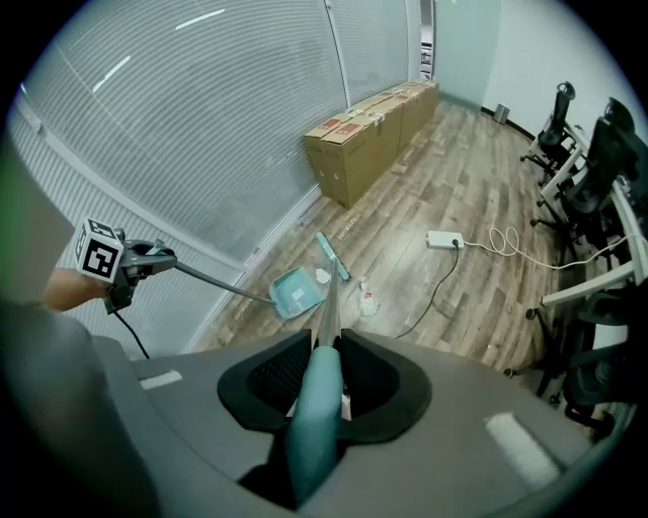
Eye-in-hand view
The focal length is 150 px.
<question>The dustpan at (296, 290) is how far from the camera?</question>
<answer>Approximately 82.9 cm</answer>
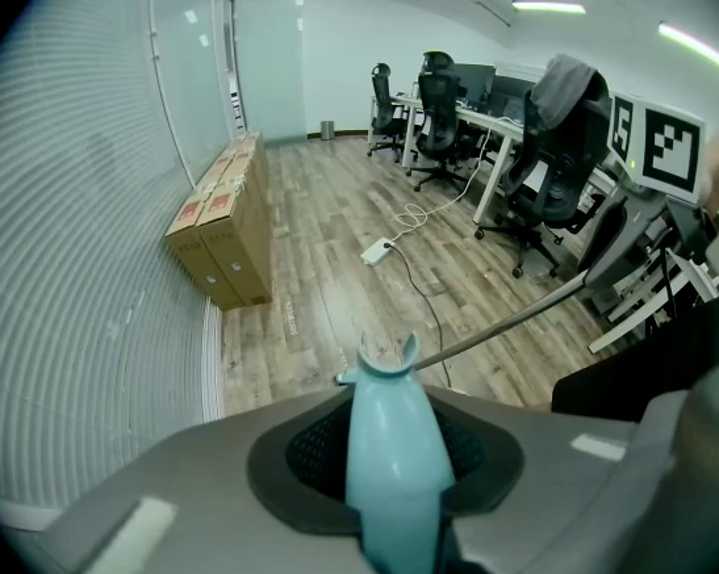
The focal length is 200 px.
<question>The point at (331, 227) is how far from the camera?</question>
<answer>Approximately 128.0 cm</answer>
